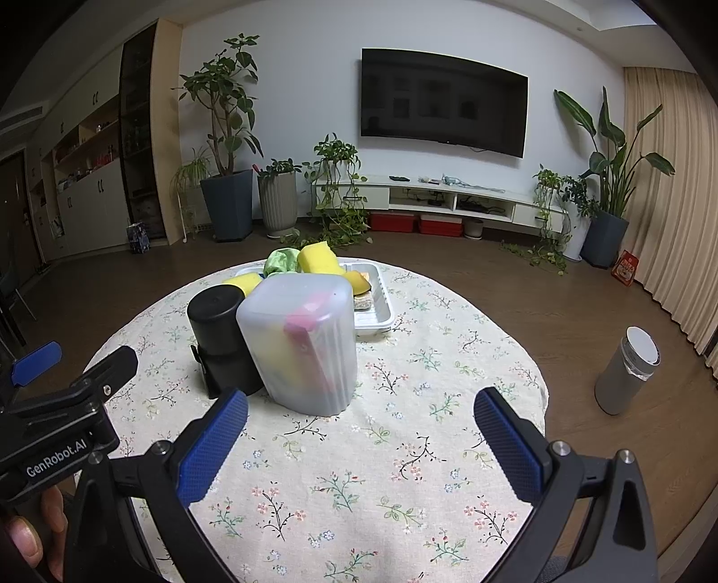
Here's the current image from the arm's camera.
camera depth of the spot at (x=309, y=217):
206.6 centimetres.
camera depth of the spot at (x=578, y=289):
145.3 centimetres.
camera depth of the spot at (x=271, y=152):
182.1 centimetres.
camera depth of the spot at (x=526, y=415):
26.7 centimetres.
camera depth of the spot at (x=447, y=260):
167.5 centimetres.
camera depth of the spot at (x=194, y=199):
197.8 centimetres.
